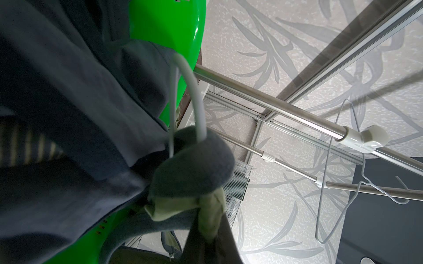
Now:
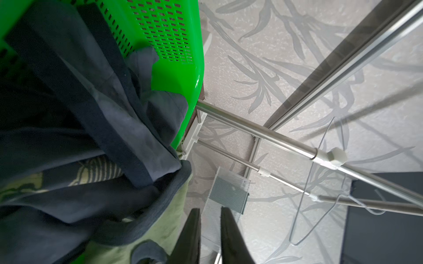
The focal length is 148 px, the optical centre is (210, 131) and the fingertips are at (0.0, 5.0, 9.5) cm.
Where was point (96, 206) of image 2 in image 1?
out of view
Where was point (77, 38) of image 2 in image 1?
out of view
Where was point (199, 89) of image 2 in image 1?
[197, 45]
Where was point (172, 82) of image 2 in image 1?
[161, 33]
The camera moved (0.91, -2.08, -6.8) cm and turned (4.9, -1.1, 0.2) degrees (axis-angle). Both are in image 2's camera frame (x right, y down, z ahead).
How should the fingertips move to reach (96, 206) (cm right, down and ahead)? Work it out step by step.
Match in image 1: out of view, so can't triangulate
Depth ≈ 12.3 cm
Right of the camera ≈ -9.5 cm
Down from the camera ≈ 5.9 cm
Offset = (right, down, depth) - fingertips = (-9.5, 5.9, 12.3) - (0.0, 5.0, 9.5) = (-9.5, 0.9, 2.8) cm
Would closing now pinch that exact spot? no
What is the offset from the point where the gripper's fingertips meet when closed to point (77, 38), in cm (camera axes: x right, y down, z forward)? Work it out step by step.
Match in image 1: out of view, so can't triangulate
Depth ≈ 12.5 cm
Right of the camera ≈ -11.3 cm
Down from the camera ≈ -7.4 cm
Offset = (right, down, depth) - fingertips = (-11.3, -7.4, 12.5) - (0.0, 5.0, 9.5) = (-11.3, -12.4, 3.0) cm
Would closing now pinch that exact spot? no
